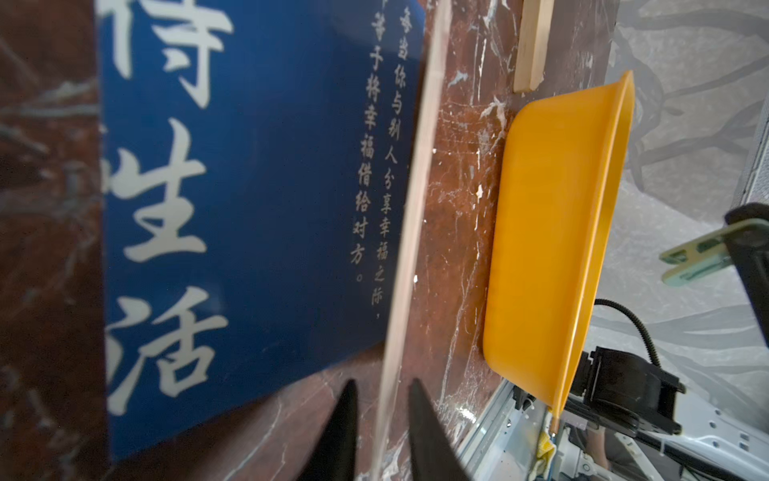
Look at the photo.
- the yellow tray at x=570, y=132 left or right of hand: right
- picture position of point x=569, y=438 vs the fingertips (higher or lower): lower
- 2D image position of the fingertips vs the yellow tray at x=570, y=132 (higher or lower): lower
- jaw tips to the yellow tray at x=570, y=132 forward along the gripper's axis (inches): 4.5
